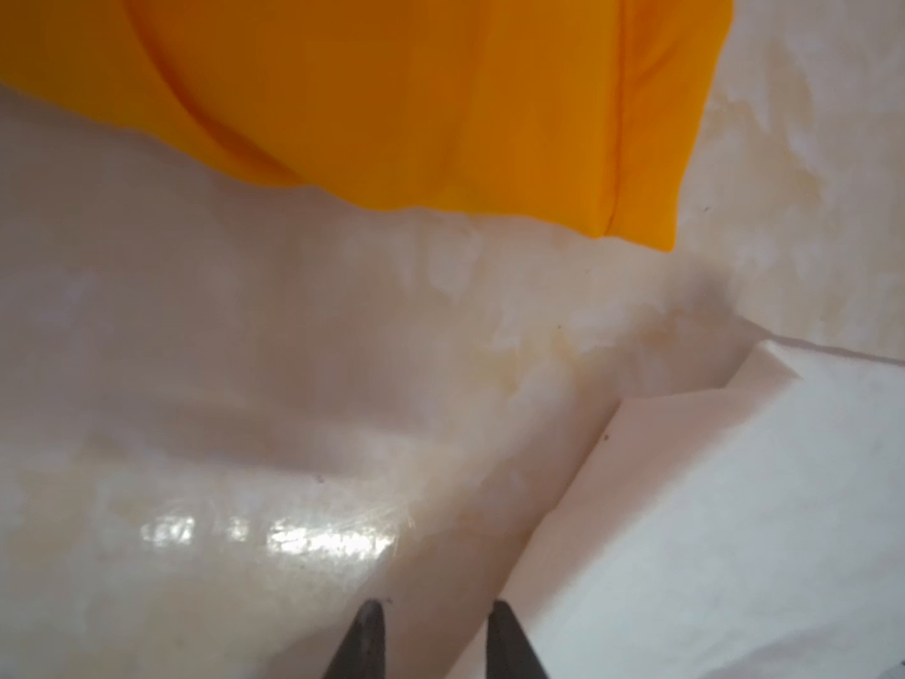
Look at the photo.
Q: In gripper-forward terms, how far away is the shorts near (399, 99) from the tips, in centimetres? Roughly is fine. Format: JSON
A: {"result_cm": 2}
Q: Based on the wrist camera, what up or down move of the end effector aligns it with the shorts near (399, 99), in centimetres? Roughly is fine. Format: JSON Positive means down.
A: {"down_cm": -9}
